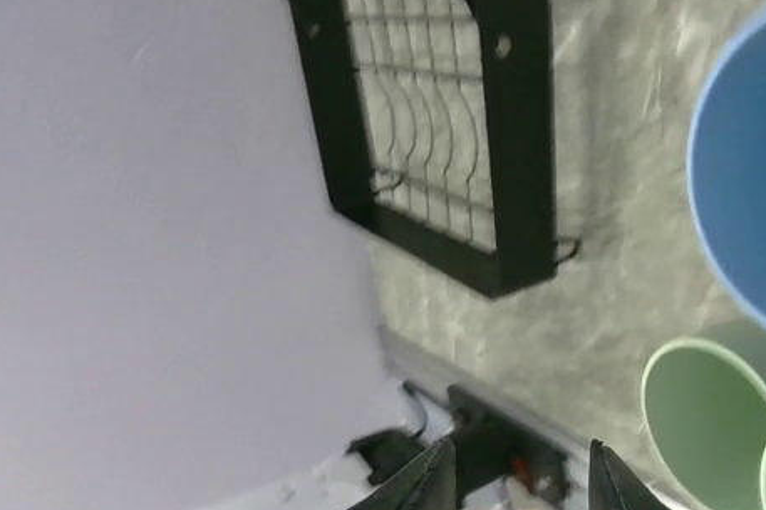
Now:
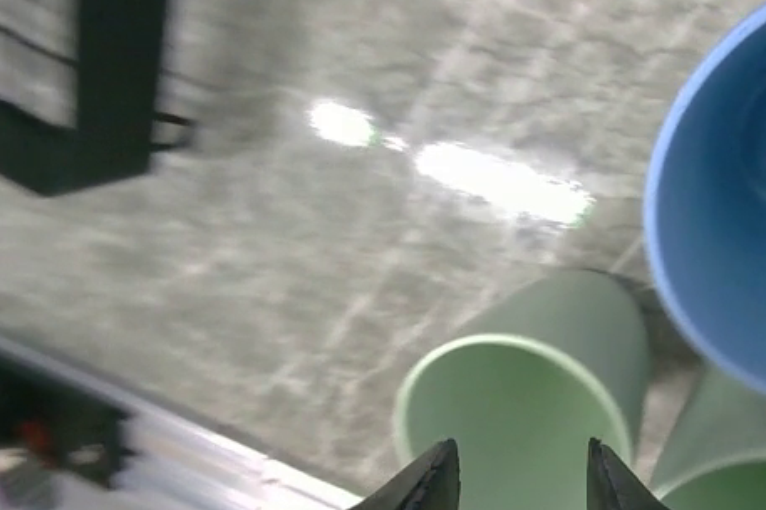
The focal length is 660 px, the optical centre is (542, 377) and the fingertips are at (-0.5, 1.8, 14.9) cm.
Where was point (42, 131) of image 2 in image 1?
[485, 257]
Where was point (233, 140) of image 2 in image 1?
[601, 245]
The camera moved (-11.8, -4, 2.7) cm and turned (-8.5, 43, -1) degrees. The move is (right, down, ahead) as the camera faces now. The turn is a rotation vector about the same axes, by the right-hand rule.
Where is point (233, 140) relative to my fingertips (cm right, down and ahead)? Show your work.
In image 1: (601, 245)
Lens distortion: small
Without the rotation = (601, 245) rotated by (8.5, -43, 1) degrees = (20, 79)
Disparity in x = 20 - 233 = -213 px
Pixels from centre = 20 - 542 = -522 px
Depth = (focal length * move right - pixels from centre * move ahead) / disparity = (660 * (-11.8) - (-522) * 2.7) / (-213) = (-7788 - (-1409.4)) / (-213) = -6378.6 / (-213) = 29.9 cm
Right of the camera ≈ -14.2 cm
Down from the camera ≈ -10.9 cm
Offset = (right, down, depth) - fingertips = (-14.2, -10.9, 29.9) - (-0.5, 1.8, 14.9) = (-13.7, -12.7, 15.0) cm
Between the fingers? no
